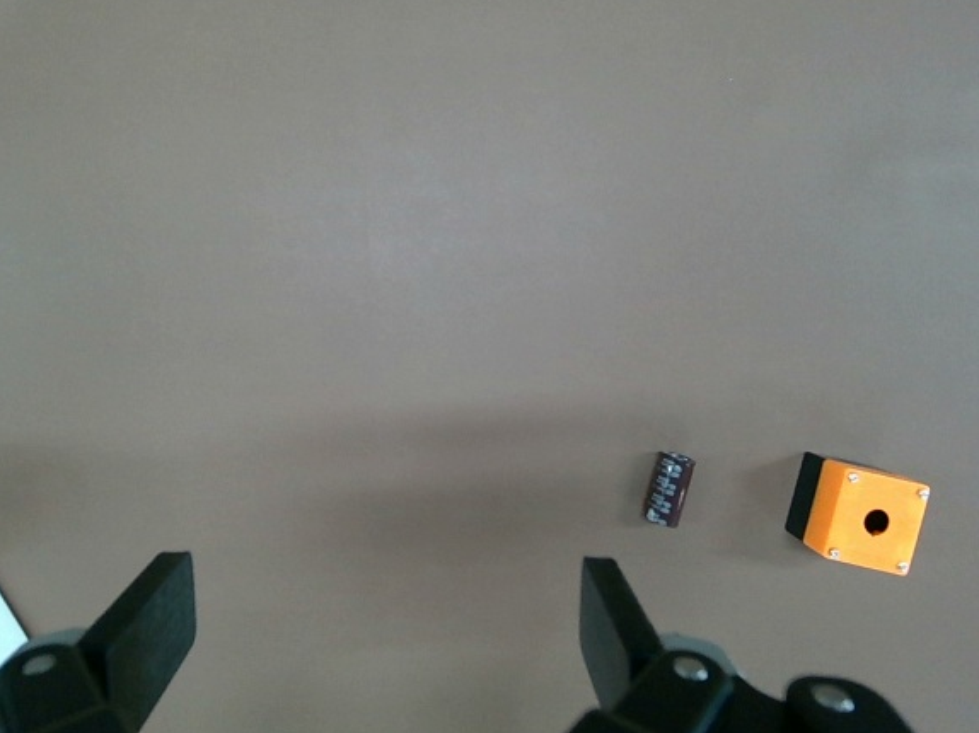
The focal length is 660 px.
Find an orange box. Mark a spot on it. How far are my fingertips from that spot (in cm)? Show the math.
Where the fingertips would meet: pixel (394, 573), depth: about 16.4 cm
Orange box: pixel (855, 513), depth: about 54.0 cm
Ahead = object depth - fingertip depth = 54.0 - 16.4 = 37.6 cm
Right of the fingertips: about 35.5 cm
Down from the fingertips: about 8.9 cm
Total distance = sqrt(ahead^2 + right^2 + down^2) = sqrt(37.6^2 + 35.5^2 + 8.9^2) = 52.5 cm
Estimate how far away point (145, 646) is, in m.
0.125
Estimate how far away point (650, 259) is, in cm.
59.0
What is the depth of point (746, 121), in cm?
58.2
